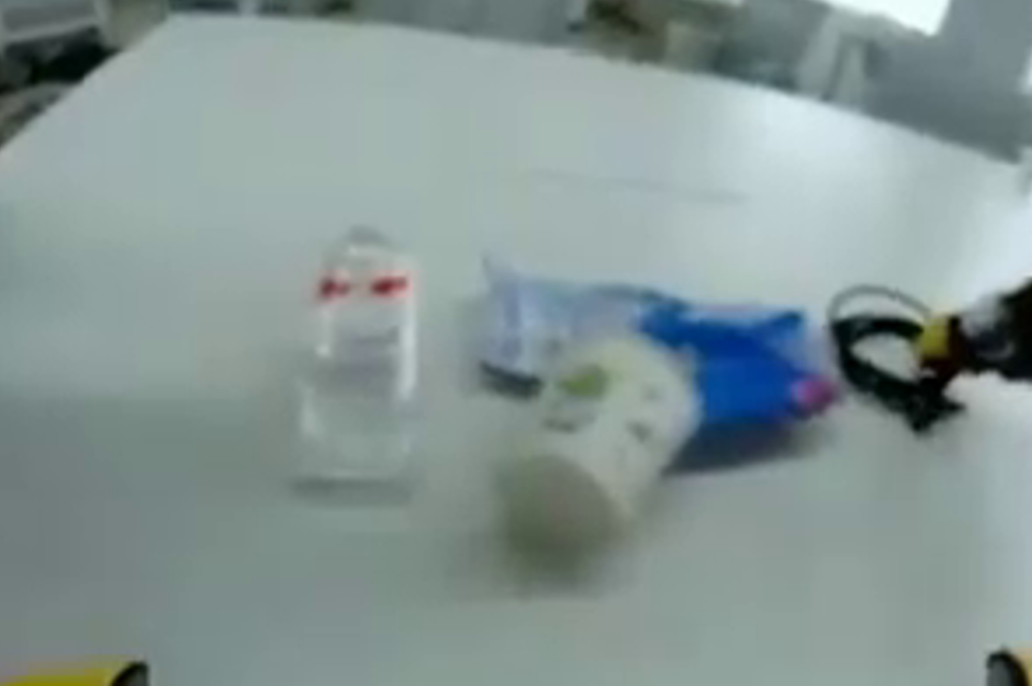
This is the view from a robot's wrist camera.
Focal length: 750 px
Set the gripper width for the white cup: how wide is it, in inches?
2.3 in
Work out how long the white cup is. I need it in inches.
4.0 in
Tell me the distance from the viewpoint to the white bottle near (355, 393). I need it in inches.
13.1 in
